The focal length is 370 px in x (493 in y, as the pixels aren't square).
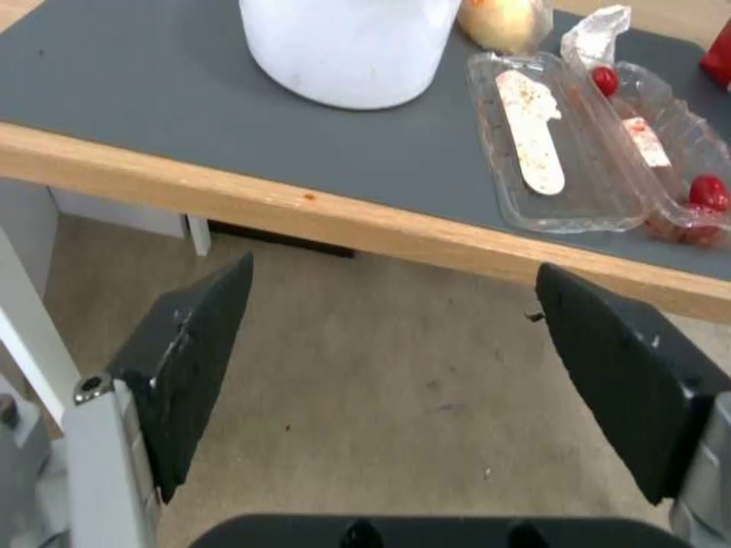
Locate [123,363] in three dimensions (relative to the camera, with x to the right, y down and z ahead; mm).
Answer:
(-52, 14, 79)

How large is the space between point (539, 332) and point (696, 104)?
0.735 m

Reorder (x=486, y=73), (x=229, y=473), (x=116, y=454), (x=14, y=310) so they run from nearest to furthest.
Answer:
(x=116, y=454) < (x=14, y=310) < (x=486, y=73) < (x=229, y=473)

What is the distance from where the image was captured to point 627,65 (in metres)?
0.405

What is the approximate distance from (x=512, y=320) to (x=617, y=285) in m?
0.882

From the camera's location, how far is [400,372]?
3.140ft

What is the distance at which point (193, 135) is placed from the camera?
0.918ft

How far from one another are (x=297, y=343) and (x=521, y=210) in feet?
2.492

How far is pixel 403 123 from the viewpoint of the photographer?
1.077 ft

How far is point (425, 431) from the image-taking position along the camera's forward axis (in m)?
0.883

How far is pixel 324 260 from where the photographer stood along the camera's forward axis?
3.773 feet

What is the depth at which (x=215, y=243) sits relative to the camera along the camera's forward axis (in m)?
1.211

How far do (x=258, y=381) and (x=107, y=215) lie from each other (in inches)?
28.21

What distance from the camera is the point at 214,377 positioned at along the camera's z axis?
100mm

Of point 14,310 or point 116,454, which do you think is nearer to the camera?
point 116,454

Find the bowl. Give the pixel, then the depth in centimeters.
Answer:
(350, 46), 28.3 centimeters

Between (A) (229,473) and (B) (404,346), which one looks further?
(B) (404,346)

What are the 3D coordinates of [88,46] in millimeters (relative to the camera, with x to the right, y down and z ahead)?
(-237, -147, 312)
